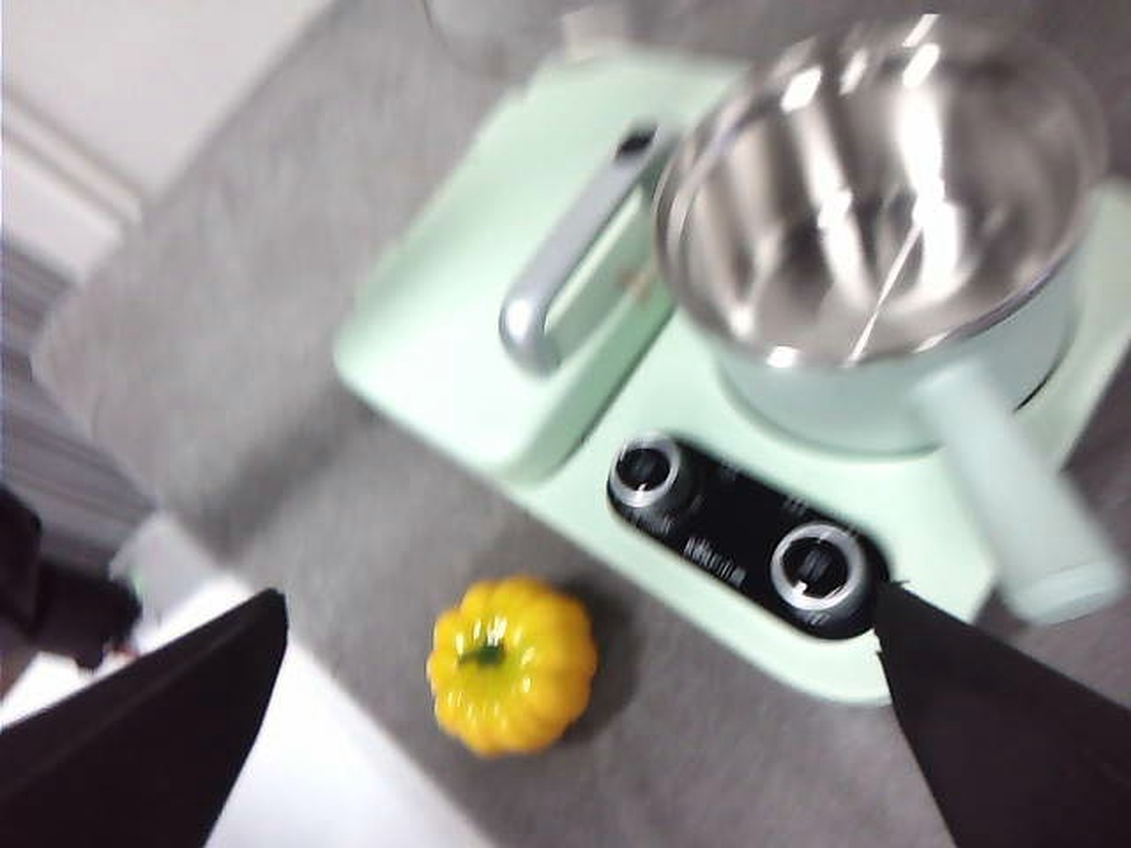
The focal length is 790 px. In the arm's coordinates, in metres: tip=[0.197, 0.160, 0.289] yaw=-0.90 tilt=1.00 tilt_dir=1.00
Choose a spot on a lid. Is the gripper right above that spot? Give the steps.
Lid: at (421, 352)
Where the gripper would land: (866, 804)
Offset right in the picture ≈ -0.175 m
Offset up in the picture ≈ 0.215 m
Picture right, in the arm's axes = (cos(yaw), sin(yaw)) = (cos(-0.90), sin(-0.90)) = (0.622, -0.783)
Picture up, in the arm's axes = (-sin(yaw), cos(yaw)) = (0.783, 0.622)
Move = offset right × picture right + offset up × picture up = -0.175 × (0.622, -0.783) + 0.215 × (0.783, 0.622) = (0.059, 0.271) m
Target = tip + move = (0.197, 0.160) + (0.059, 0.271) = (0.256, 0.431) m
Distance to move = √(0.059² + 0.271²) = 0.277 m
Lined up (within 0.02 m)? 0.277 ≥ 0.02, so no
